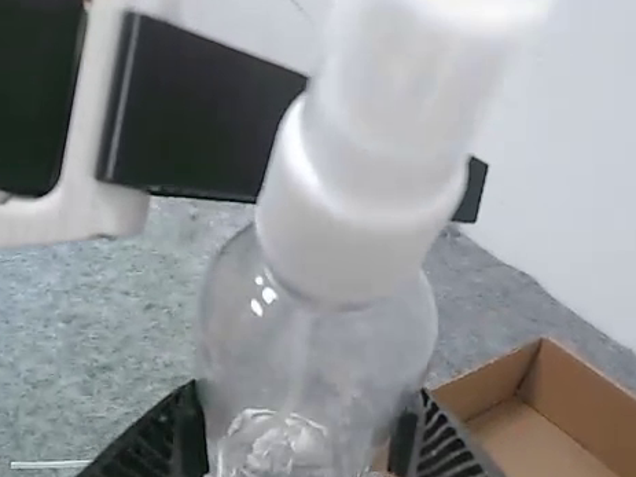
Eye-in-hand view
Prompt: Guess how far the spot at (621, 167) is from the lens. In inches, please.
Response: About 21.6in

Prompt: Guess how far the spot at (470, 348) is from the lens. In inches, please.
Response: About 20.9in

Prompt: Guess how far the spot at (287, 2) is from the lens. In inches, please.
Response: About 34.7in

Prompt: Guess how far the spot at (557, 131) is from the lens. In inches, please.
Response: About 23.1in

Prompt: Guess how far the spot at (17, 403) is from the lens. In inches, please.
Response: About 14.2in

Prompt: Guess how far the spot at (459, 466) is from the lens. In inches, please.
Response: About 3.9in

